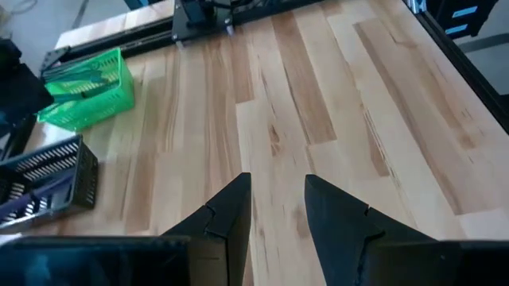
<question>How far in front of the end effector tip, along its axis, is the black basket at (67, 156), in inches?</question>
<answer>10.7 inches</answer>
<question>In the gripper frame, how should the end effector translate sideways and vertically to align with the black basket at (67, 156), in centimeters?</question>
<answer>30.5 centimeters to the left, 9.6 centimeters down</answer>
